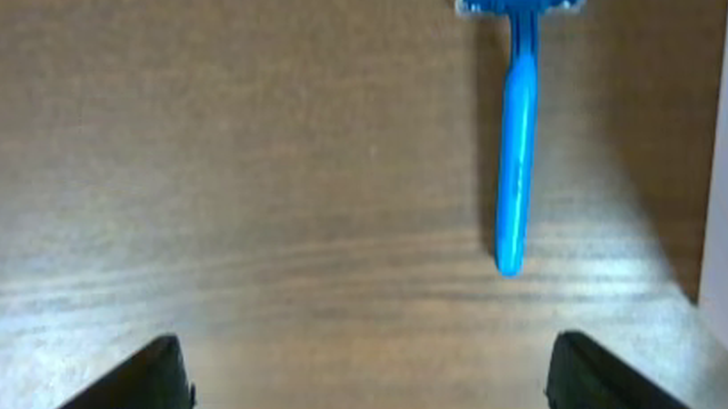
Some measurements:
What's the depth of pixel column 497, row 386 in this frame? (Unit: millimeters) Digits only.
274
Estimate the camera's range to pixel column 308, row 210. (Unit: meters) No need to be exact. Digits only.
0.24
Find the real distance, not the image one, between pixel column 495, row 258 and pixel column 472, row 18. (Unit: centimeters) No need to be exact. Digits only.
10
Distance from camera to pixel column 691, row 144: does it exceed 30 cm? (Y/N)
N
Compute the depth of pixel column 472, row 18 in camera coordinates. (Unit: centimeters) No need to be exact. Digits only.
20
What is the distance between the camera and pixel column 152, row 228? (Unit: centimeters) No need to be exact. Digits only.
25
